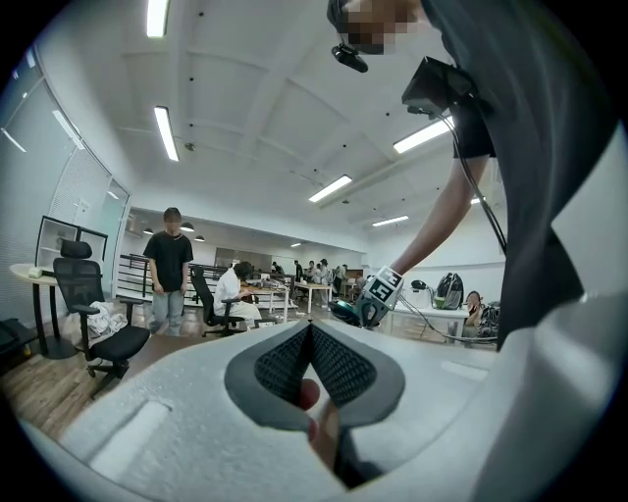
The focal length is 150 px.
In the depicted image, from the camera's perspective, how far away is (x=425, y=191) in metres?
3.452

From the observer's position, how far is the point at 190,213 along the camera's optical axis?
3.014 meters

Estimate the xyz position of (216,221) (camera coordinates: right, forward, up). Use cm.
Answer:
(-239.7, 337.0, 70.8)

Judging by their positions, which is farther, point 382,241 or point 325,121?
point 382,241

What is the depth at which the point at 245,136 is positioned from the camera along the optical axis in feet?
8.523

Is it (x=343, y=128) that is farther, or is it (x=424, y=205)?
(x=424, y=205)

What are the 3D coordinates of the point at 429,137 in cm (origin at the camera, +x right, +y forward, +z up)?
(154.8, 136.2, 146.1)

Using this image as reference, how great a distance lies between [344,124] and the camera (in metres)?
2.231

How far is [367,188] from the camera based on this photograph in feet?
12.804

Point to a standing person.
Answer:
[168,264]

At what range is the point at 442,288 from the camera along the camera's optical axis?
1.279 meters

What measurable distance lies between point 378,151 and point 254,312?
12.549 feet

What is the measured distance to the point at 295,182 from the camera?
4140mm

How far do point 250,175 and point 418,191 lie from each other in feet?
15.807

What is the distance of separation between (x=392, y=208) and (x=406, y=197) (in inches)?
29.63

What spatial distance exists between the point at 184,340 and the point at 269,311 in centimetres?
345.4

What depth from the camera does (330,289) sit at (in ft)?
14.396

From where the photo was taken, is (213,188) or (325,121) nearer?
(325,121)
